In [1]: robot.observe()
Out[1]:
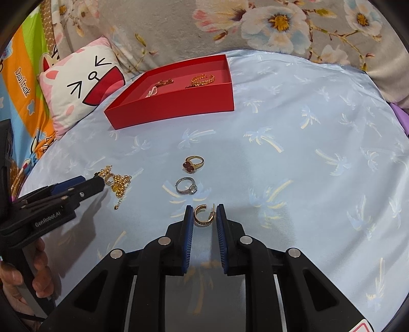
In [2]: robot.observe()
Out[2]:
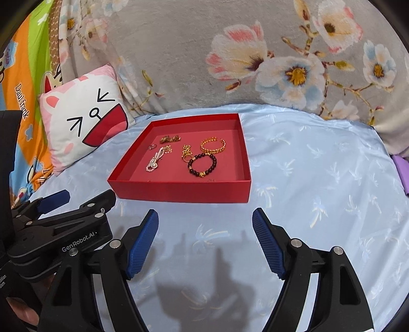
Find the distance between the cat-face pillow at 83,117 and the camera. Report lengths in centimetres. Estimated at 38.8 cm.
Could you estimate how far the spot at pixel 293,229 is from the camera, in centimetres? Around 19.0 cm.
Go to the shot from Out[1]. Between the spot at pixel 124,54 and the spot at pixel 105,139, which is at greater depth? My answer is the spot at pixel 124,54.
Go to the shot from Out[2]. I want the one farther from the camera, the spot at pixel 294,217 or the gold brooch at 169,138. The more distant is the gold brooch at 169,138.
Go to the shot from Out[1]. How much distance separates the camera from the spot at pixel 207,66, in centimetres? Somewhere near 37.4 cm.
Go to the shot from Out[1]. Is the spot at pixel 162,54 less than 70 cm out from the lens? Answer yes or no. yes
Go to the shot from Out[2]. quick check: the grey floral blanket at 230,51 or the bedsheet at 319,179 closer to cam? The closer one is the bedsheet.
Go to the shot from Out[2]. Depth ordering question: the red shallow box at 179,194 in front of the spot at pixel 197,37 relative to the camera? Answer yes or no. yes
